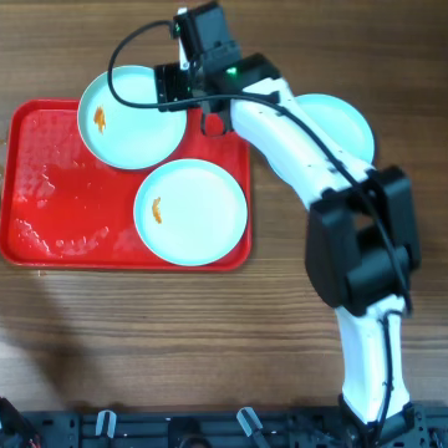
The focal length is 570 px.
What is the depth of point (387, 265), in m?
0.54
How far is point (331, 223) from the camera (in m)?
0.50
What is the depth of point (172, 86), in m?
0.81
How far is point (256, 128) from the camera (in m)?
0.61
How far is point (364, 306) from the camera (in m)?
0.55
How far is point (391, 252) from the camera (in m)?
0.54
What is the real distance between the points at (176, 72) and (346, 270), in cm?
41.0
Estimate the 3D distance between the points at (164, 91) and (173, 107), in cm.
3.1
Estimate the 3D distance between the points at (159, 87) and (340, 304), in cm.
42.9
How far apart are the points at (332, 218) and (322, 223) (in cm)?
1.0
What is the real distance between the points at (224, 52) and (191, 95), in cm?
10.4
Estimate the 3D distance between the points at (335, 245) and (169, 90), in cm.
39.3
